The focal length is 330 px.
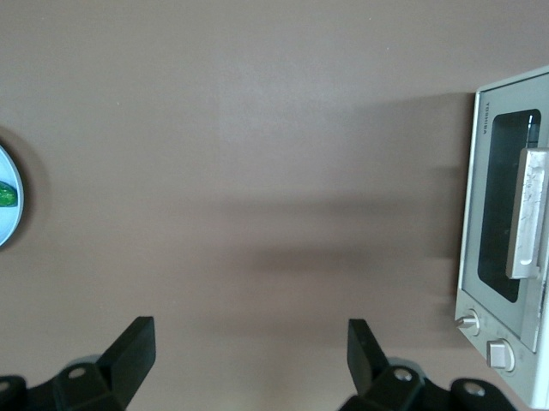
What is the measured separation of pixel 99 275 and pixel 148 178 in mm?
195

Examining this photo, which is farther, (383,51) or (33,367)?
(33,367)

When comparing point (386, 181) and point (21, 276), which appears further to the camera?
point (21, 276)

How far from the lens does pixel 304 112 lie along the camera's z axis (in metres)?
0.503

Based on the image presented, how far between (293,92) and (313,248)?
24.9cm

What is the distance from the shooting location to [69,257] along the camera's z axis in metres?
0.563

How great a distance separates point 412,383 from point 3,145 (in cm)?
67.2

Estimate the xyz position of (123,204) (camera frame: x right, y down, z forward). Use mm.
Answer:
(-256, -3, 542)

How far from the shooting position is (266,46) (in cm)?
48.9

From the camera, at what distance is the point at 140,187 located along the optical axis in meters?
0.535

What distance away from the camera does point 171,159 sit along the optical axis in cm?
52.5

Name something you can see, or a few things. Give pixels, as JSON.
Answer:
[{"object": "oven door", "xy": [506, 248]}]

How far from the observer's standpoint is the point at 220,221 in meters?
0.540

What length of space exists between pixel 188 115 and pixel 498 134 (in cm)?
43.4

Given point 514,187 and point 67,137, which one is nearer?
point 514,187

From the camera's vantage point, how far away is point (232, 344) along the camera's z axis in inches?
22.80

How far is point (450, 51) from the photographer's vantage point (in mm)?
479

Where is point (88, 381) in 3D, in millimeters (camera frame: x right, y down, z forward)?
(-53, 49, 91)
